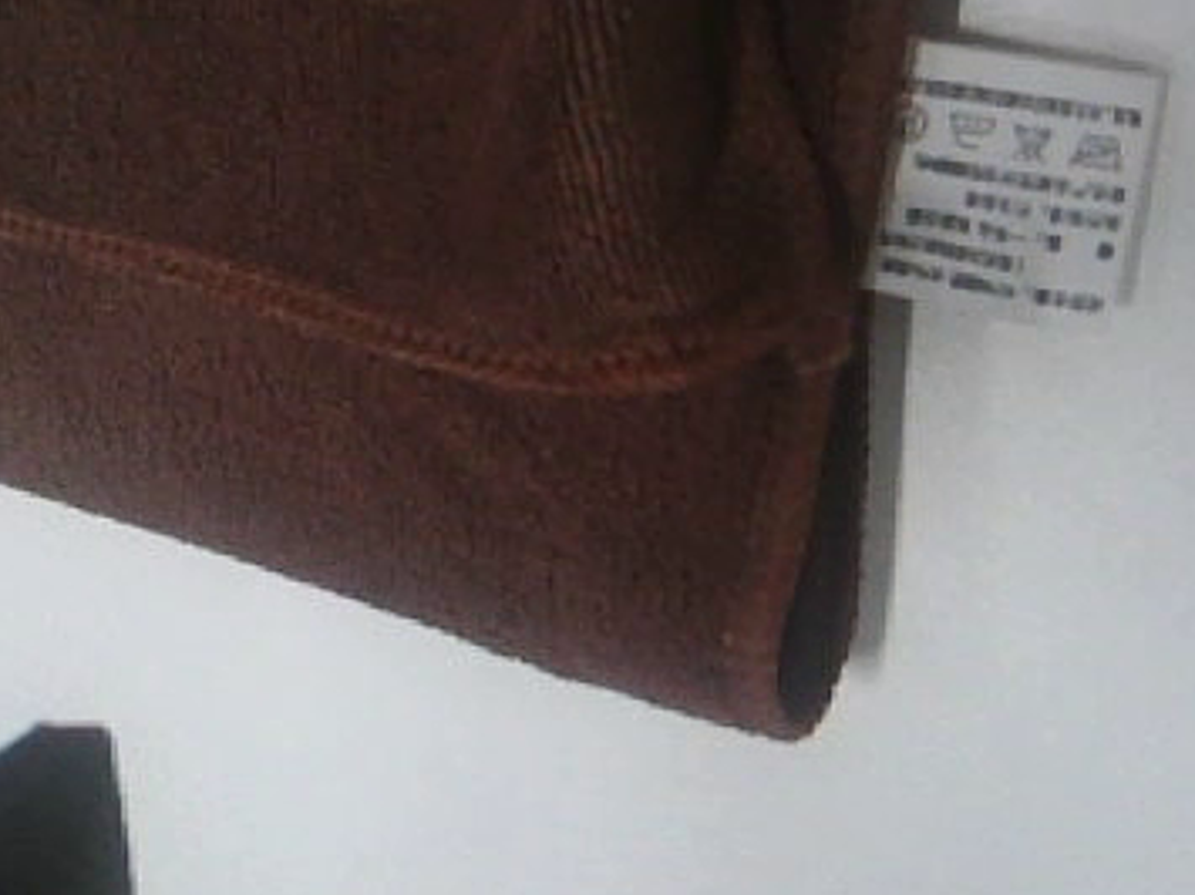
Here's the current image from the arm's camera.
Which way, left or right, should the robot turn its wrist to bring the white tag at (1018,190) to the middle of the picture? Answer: right
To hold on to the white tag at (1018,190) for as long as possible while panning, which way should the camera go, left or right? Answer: right
